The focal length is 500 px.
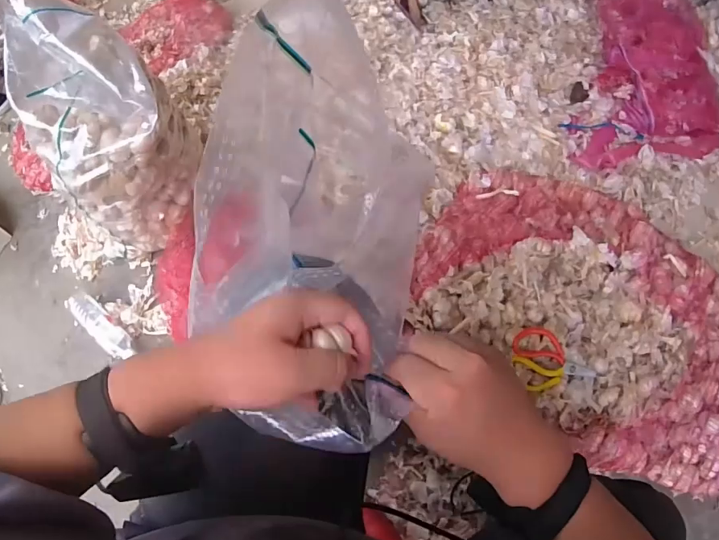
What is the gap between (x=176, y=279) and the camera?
0.966 m

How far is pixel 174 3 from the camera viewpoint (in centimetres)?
143.4

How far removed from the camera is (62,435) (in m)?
0.265

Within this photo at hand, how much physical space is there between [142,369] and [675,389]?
0.840m

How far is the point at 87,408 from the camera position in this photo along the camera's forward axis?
0.863ft

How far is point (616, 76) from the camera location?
3.557 feet

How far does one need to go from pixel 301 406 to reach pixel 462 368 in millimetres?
114

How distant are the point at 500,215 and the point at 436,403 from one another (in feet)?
2.348

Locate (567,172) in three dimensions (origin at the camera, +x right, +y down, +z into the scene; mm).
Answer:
(481, -213, 1044)

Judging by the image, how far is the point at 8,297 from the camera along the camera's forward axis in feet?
3.489

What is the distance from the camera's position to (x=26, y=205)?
1191 millimetres

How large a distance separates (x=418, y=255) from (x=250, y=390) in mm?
644

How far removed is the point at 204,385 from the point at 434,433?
0.156m

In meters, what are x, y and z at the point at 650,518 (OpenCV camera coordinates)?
(0.308, 0.242, 0.391)

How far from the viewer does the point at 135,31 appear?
138.1 cm

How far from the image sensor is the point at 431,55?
117.0cm

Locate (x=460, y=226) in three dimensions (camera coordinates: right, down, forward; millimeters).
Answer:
(192, -80, 920)
